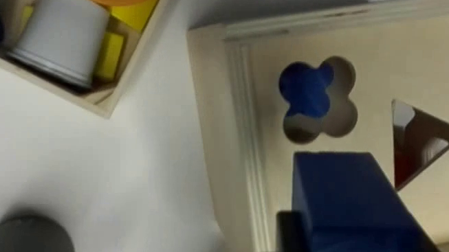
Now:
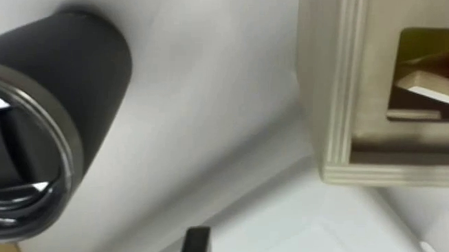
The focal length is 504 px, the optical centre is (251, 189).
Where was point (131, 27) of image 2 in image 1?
[68, 217]
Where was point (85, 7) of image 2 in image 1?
[25, 212]
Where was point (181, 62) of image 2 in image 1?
[117, 235]
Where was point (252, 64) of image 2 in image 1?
[177, 223]
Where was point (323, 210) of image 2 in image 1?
out of view
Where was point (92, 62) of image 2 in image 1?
out of view
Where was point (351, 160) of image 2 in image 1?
out of view
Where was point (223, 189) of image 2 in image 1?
out of view
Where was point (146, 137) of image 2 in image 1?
out of view
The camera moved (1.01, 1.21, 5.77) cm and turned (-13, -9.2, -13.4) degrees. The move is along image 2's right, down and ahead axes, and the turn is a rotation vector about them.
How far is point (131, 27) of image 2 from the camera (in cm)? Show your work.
In image 1: (68, 217)
Lens distortion: small
Corrected for the turn = (68, 217) rotated by (13, 9.2, 13.4) degrees = (164, 71)
Shift in y = 71 − 27 = 44 px
Pixels from centre = 71 − 189 = -118 px
Depth = (focal length × move down − pixels from centre × move ahead) / shift = (504 × 1.21 − (-118) × 5.77) / 44 = (609.84 − (-680.86)) / 44 = 1290.7 / 44 = 29.3 cm
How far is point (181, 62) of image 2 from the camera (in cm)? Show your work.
In image 1: (117, 235)
Lens distortion: small
Corrected for the turn = (117, 235) rotated by (13, 9.2, 13.4) degrees = (206, 99)
Shift in y = 99 − 62 = 37 px
Pixels from centre = 99 − 189 = -90 px
Depth = (focal length × move down − pixels from centre × move ahead) / shift = (504 × 1.21 − (-90) × 5.77) / 37 = (609.84 − (-519.3)) / 37 = 1129.14 / 37 = 30.5 cm
